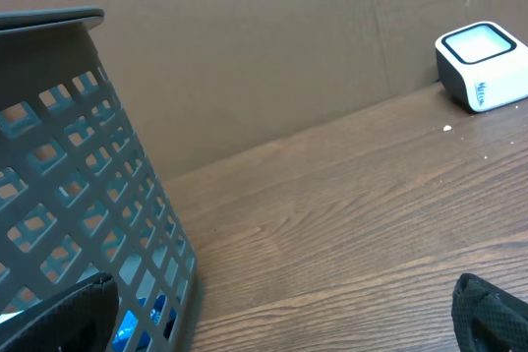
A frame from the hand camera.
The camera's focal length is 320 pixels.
<question>Quick one: fingertip distance to the basket seen at (x=71, y=217)? A rough figure will do.</question>
<answer>0.15 m</answer>
